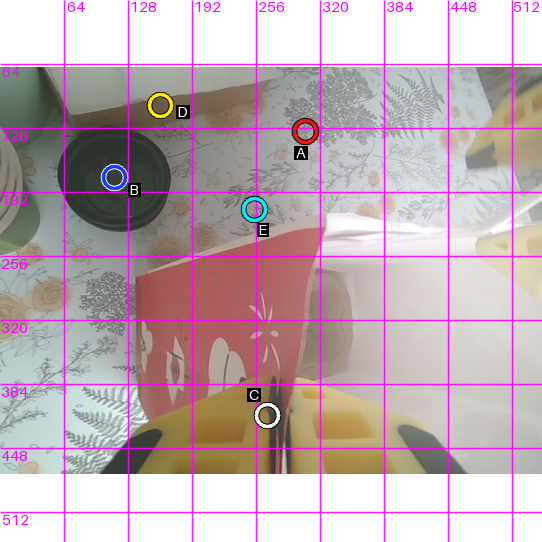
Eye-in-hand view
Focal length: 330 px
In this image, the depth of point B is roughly 29.9 centimeters.
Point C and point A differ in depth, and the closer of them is point C.
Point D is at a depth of 29.9 centimeters.
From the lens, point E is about 37.4 centimeters away.
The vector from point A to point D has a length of 18.2 centimeters.
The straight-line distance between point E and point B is 14.5 centimeters.
